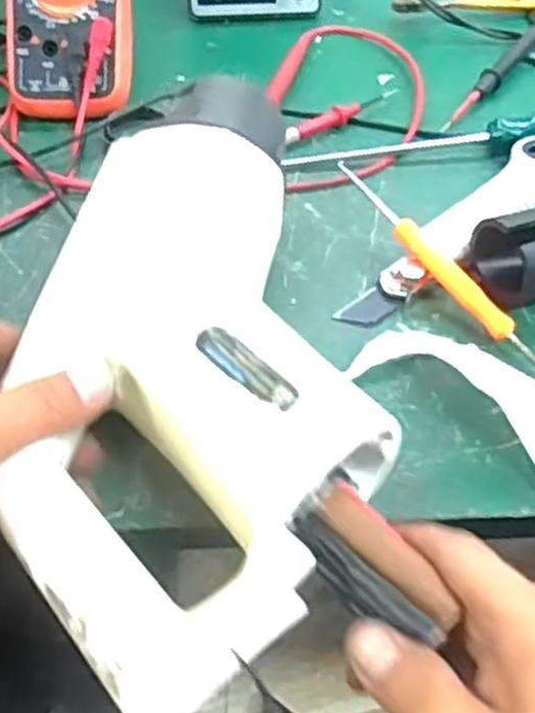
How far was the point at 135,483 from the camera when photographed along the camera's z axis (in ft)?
1.102

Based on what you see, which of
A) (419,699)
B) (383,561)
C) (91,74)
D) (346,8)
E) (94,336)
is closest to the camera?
(419,699)

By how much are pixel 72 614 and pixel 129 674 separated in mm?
27

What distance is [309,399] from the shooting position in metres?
0.281

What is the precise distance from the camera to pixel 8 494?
27.5 centimetres

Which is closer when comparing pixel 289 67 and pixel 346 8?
pixel 289 67

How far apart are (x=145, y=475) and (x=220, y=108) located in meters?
0.181

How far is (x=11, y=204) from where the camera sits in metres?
0.474

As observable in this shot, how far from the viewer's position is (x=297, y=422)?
27.6cm

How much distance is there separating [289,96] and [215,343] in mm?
297

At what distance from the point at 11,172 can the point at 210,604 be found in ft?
1.079

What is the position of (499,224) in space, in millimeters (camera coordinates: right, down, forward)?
(109, -62, 383)

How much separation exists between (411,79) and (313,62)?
7.6 centimetres

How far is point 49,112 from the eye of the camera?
517 mm

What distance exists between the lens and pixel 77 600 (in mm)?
254

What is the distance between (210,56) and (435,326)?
30.1cm

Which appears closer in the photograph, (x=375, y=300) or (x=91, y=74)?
(x=375, y=300)

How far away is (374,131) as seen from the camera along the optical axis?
515 mm

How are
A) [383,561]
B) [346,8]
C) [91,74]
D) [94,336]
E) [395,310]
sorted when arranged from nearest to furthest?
1. [383,561]
2. [94,336]
3. [395,310]
4. [91,74]
5. [346,8]

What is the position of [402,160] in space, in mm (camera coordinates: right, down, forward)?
(81, -118, 488)

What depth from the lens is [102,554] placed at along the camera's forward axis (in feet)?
0.875

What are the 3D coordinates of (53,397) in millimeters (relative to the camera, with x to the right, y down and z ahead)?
(-74, 14, 276)

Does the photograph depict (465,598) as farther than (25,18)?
No
